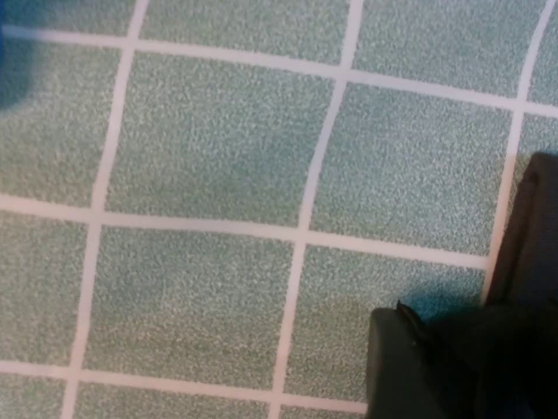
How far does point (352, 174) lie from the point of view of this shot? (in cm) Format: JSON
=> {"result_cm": 12}
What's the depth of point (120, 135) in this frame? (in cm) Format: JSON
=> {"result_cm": 12}
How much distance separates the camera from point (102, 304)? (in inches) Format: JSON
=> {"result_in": 5}
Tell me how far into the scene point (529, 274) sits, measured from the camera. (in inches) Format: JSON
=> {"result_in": 5}
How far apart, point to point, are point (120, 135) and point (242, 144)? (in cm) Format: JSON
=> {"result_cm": 3}
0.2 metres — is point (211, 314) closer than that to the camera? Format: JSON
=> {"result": true}
